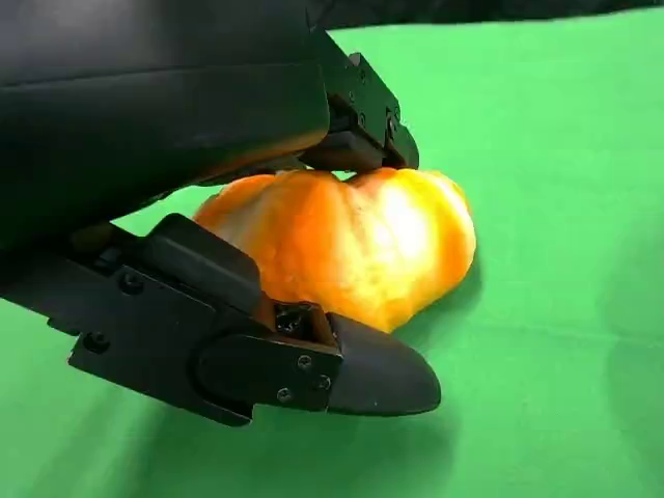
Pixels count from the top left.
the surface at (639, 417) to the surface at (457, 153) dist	0.144 m
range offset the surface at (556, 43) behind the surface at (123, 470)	0.179 m
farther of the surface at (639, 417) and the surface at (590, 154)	the surface at (590, 154)
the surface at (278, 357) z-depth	0.082 m
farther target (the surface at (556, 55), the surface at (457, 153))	the surface at (556, 55)
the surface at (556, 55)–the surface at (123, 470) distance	0.345 m
